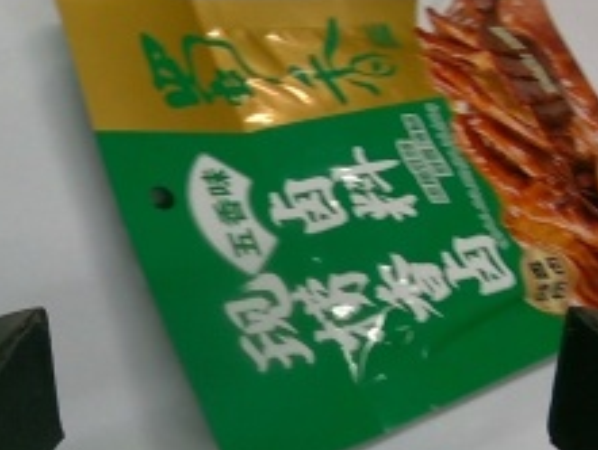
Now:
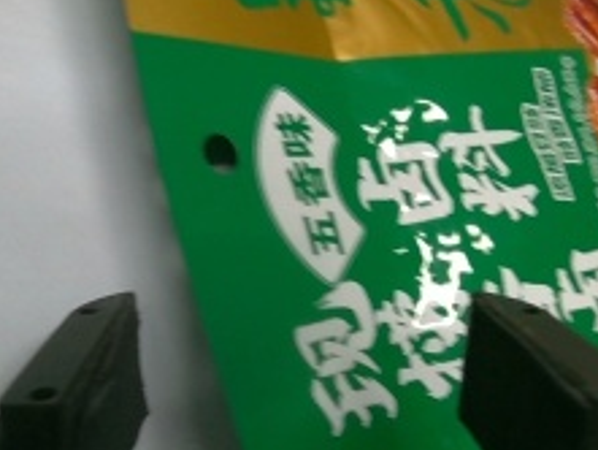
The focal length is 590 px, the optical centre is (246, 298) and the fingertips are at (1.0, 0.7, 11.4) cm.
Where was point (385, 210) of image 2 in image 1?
[294, 224]
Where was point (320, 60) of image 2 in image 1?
[232, 134]
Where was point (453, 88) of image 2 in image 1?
[339, 137]
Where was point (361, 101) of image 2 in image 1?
[266, 155]
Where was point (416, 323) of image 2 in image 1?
[327, 299]
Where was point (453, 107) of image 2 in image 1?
[340, 150]
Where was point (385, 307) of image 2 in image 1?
[299, 290]
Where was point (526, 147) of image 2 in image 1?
[404, 170]
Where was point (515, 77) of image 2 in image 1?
[389, 123]
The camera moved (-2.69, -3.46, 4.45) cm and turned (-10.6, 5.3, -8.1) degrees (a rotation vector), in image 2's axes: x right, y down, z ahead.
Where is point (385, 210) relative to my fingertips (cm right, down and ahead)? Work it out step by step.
Same point in image 1: (294, 224)
Lens distortion: small
Without the rotation = (294, 224) rotated by (10.6, -5.3, 8.1) degrees = (258, 114)
Parallax in x = 258 - 385 = -127 px
Pixels from centre = 258 - 246 = 12 px
Depth = (focal length * move right - pixels from centre * move ahead) / parallax = (590 * (-2.69) - 12 * 4.45) / (-127) = (-1587.1 - 53.4) / (-127) = -1640.5 / (-127) = 12.9 cm
Right of the camera = (x - centre x) * depth / focal length = (385 - 246) * 12.9 / 590 = 3.0 cm
Down from the camera = (y - centre y) * depth / focal length = (210 - 298) * 12.9 / 590 = -1.9 cm
From the fingertips = (right, down, depth) - fingertips = (3.0, -1.9, 12.9) - (1.0, 0.7, 11.4) = (2.0, -2.6, 1.5) cm
Would closing now pinch that exact spot? no
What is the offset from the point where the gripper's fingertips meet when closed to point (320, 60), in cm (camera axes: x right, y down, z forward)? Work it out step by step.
Same point in image 1: (232, 134)
Lens distortion: small
Without the rotation = (232, 134) rotated by (10.6, -5.3, 8.1) degrees = (207, 3)
Parallax in x = 207 - 320 = -113 px
Pixels from centre = 207 - 246 = -39 px
Depth = (focal length * move right - pixels from centre * move ahead) / parallax = (590 * (-2.69) - (-39) * 4.45) / (-113) = (-1587.1 - (-173.55)) / (-113) = -1413.55 / (-113) = 12.5 cm
Right of the camera = (x - centre x) * depth / focal length = (320 - 246) * 12.5 / 590 = 1.6 cm
Down from the camera = (y - centre y) * depth / focal length = (60 - 298) * 12.5 / 590 = -5.0 cm
From the fingertips = (right, down, depth) - fingertips = (1.6, -5.0, 12.5) - (1.0, 0.7, 11.4) = (0.6, -5.7, 1.1) cm
Would closing now pinch that exact spot? no
